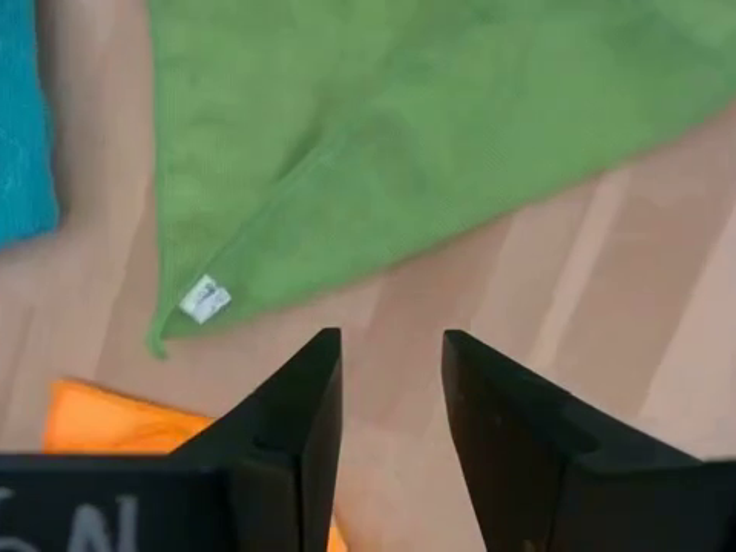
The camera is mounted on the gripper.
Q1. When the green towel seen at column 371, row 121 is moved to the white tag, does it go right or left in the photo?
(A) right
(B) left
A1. (B) left

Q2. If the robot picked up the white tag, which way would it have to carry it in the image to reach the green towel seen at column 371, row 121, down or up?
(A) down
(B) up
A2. (B) up

